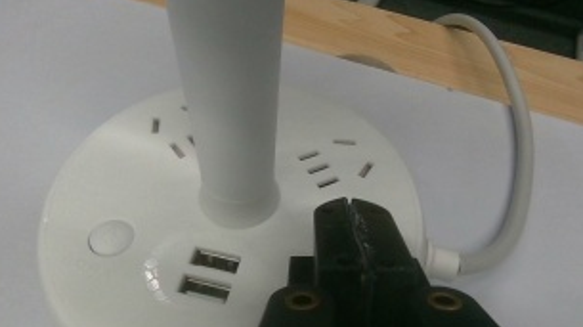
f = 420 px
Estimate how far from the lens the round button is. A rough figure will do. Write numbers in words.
Twelve centimetres
